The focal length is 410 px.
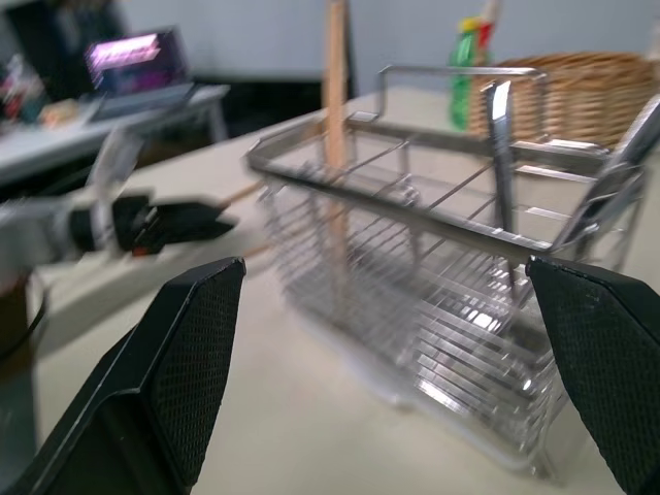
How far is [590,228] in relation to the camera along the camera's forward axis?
0.464 ft

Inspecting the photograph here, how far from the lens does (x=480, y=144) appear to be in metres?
0.21

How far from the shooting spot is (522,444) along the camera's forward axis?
0.20m

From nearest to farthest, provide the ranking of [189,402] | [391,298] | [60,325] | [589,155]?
[189,402] < [589,155] < [391,298] < [60,325]

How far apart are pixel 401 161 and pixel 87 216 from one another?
283 millimetres

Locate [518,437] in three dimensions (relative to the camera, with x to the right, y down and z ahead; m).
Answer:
(0.097, 0.096, 0.204)

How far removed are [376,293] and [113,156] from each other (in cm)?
27.3

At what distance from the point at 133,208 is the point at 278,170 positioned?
0.20m

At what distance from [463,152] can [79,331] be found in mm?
352

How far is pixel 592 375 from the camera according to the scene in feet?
0.25

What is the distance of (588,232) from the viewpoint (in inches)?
5.50

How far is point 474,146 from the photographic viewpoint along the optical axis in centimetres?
21.4

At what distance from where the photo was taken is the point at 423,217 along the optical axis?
6.20 inches

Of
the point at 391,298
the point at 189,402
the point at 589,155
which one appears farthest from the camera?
the point at 391,298

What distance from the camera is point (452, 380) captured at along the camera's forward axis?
0.22 metres

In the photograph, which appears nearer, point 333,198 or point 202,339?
point 202,339

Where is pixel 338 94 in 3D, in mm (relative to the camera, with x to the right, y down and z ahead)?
(9, -107, 284)

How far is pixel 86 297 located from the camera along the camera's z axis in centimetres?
40.3

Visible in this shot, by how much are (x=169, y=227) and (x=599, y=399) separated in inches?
14.60

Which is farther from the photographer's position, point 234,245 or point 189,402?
point 234,245

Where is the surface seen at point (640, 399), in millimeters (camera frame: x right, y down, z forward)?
(50, 24, 64)

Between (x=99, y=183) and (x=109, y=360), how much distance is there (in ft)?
1.15
